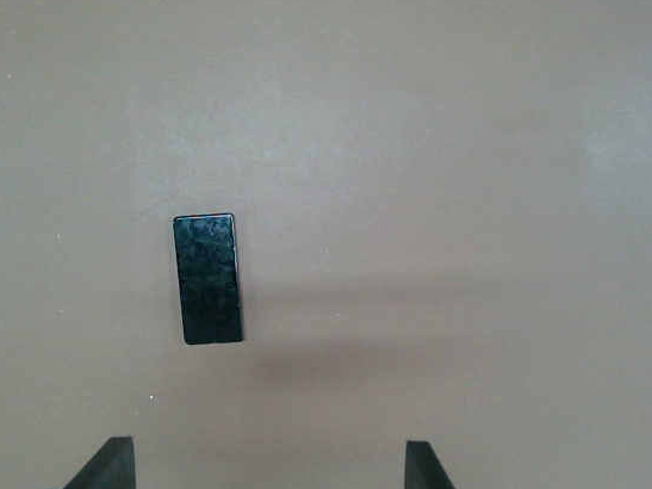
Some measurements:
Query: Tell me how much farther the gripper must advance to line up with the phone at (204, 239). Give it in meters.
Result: The phone at (204, 239): 0.404 m.
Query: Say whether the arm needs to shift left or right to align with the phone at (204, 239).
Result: From what I can see, left.
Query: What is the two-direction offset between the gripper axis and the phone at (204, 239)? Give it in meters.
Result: It's 0.106 m to the left and 0.067 m up.
